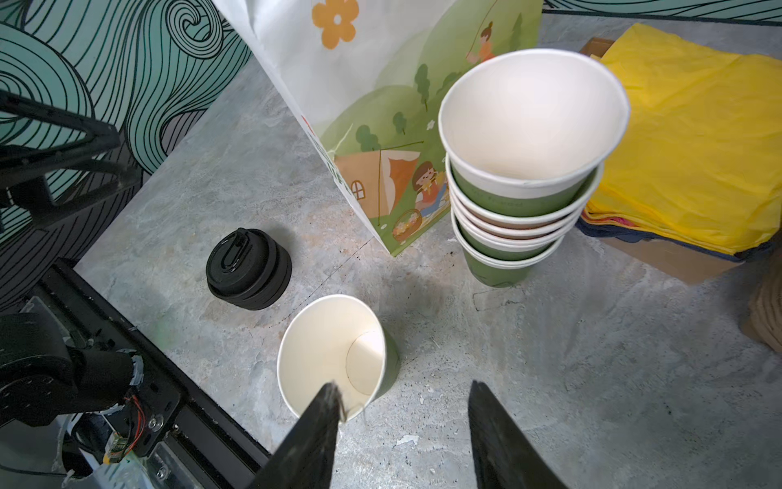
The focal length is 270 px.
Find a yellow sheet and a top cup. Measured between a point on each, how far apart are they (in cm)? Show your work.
Yellow sheet: at (693, 167), depth ≈ 26.8 cm
Top cup: at (533, 116), depth ≈ 17.1 cm
Difference in the image plane ≈ 20.5 cm
Depth difference = 26.8 − 17.1 = 9.7 cm
Total distance = √(difference in the image plane² + depth difference²) = √(20.5² + 9.7²) = 22.7 cm
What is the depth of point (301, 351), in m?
0.24
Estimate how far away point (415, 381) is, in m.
0.29
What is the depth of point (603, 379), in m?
0.26
